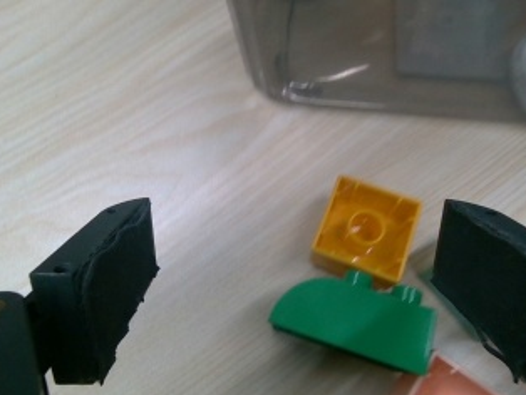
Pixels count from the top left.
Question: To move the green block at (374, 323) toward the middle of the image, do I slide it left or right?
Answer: left

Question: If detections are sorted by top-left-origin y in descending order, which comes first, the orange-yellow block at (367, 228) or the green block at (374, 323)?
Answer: the green block

